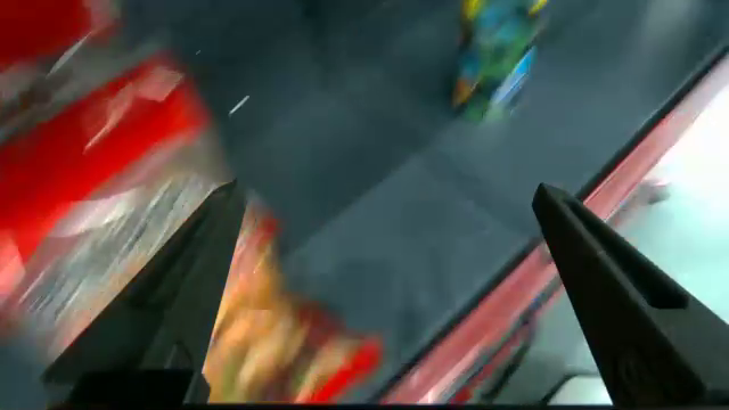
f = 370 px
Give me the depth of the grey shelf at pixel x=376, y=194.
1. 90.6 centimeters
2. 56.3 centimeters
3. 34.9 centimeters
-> 3. 34.9 centimeters
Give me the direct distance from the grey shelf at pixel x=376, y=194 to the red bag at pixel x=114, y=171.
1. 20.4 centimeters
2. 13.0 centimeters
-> 1. 20.4 centimeters
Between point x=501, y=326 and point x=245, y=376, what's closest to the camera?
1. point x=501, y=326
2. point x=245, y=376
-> 2. point x=245, y=376
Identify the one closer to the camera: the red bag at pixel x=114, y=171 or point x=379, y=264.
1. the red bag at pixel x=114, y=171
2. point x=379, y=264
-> 1. the red bag at pixel x=114, y=171
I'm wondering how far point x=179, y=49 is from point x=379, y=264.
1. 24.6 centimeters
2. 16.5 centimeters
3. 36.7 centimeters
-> 1. 24.6 centimeters
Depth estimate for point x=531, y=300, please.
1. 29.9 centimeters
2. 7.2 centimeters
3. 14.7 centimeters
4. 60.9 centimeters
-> 1. 29.9 centimeters
